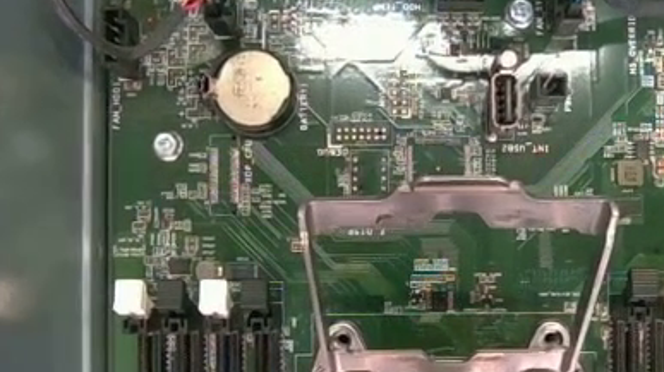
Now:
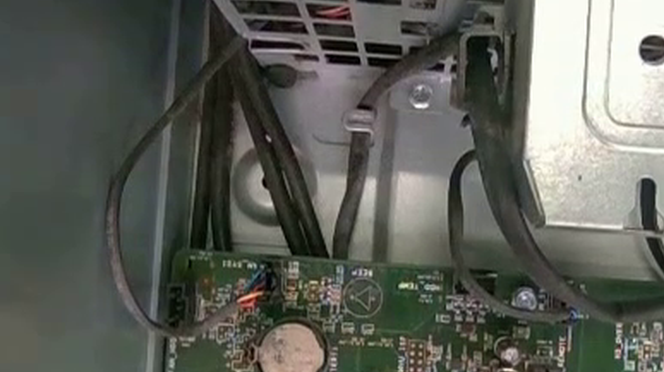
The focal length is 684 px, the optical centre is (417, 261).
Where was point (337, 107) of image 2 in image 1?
out of view
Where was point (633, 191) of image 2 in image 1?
out of view
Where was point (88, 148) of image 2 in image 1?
out of view
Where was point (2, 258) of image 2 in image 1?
out of view
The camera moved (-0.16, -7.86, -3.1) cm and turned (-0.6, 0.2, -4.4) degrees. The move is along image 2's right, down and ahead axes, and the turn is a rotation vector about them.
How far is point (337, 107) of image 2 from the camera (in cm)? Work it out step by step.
Same point in image 1: out of view, so can't triangulate
Depth: about 23.0 cm
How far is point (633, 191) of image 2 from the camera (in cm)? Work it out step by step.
Same point in image 1: out of view, so can't triangulate
Depth: about 13.2 cm
